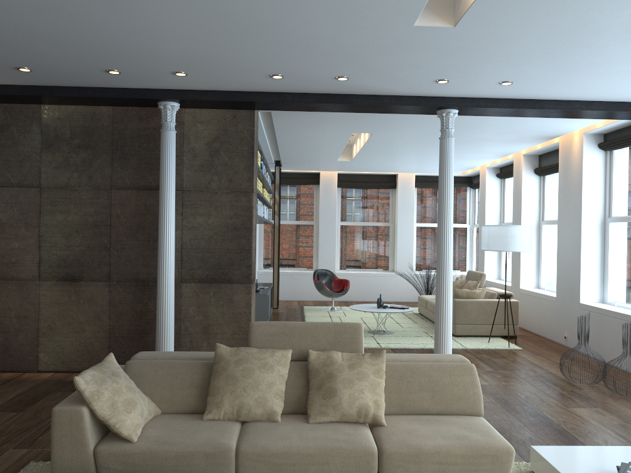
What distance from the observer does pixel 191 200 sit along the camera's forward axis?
20.0ft

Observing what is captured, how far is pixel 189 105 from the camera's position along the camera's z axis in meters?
5.88

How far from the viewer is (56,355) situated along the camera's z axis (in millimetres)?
6036

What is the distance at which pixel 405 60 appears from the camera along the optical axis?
15.0ft

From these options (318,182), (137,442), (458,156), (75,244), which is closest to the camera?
(137,442)

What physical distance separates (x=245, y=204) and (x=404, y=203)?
7.47m

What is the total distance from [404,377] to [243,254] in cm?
287

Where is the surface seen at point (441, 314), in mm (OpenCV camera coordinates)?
(1328, 827, 5882)

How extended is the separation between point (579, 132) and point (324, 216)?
20.8 ft

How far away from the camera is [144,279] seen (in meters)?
6.07

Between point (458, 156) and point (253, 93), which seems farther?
point (458, 156)

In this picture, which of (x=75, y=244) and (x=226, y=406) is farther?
(x=75, y=244)

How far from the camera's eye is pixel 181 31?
402 cm

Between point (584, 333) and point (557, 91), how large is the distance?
8.50ft

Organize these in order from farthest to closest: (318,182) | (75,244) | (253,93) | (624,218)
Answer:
(318,182) → (624,218) → (75,244) → (253,93)

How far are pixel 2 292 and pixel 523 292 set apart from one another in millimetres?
7781

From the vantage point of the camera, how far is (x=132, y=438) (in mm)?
3076

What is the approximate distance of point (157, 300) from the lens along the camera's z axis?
5.80 meters

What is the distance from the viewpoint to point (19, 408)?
15.9 ft

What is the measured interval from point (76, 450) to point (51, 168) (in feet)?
12.7

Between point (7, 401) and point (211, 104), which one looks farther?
point (211, 104)

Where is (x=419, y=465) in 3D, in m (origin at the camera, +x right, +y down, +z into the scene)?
(0.58, 1.27, 3.08)

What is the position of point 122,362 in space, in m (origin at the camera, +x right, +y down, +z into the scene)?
(-2.10, 1.37, 6.06)
